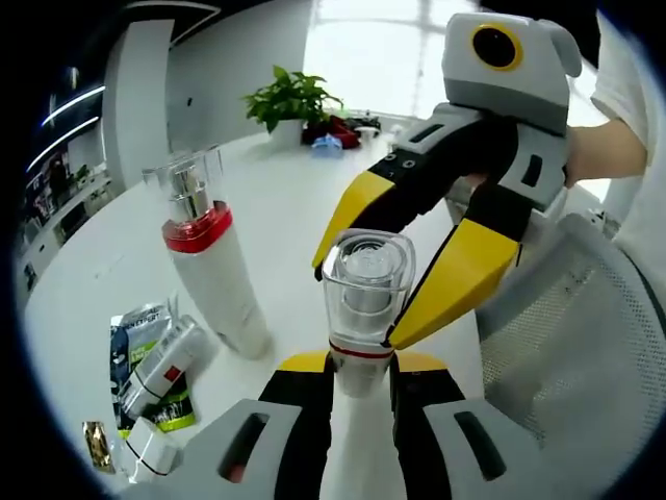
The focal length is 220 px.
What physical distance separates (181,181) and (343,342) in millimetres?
104

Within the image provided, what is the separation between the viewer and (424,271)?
10.85 inches

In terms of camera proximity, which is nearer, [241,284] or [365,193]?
[365,193]

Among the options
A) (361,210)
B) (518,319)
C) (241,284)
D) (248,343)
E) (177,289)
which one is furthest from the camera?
(177,289)

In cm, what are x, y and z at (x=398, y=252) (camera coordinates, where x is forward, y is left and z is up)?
(7.3, -1.5, 0.1)

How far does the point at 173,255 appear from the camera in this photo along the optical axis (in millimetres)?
94

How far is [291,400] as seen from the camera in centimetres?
6.5

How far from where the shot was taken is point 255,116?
0.69 meters

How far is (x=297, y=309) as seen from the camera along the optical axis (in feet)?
0.70

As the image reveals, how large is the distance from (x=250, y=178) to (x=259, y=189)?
0.10 m

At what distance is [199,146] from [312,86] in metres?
2.50

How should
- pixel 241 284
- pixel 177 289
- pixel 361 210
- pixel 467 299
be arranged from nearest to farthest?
pixel 467 299, pixel 361 210, pixel 241 284, pixel 177 289

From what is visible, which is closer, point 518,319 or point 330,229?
point 330,229

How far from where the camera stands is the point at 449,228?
373 mm

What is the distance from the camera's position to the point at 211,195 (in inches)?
3.79

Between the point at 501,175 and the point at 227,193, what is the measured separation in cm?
51.7

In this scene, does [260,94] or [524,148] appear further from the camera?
[260,94]

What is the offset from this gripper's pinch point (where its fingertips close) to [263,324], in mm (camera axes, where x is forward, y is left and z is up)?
(44, 73, -6)

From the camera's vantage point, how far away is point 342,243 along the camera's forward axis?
0.08 m

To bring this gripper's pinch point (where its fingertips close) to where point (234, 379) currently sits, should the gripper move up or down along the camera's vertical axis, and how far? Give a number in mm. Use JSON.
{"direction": "down", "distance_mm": 54}

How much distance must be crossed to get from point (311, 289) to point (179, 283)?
0.587 ft

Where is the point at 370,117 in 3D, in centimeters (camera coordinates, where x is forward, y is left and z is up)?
(130.8, -12.0, 96.9)

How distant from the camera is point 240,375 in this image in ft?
0.49

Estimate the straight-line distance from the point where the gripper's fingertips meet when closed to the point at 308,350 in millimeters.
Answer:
75

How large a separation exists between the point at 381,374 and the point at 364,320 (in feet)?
0.14

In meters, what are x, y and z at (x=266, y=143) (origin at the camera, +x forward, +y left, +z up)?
(0.942, 0.436, 0.571)

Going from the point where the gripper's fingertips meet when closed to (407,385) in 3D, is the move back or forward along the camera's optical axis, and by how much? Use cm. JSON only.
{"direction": "back", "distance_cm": 5.2}
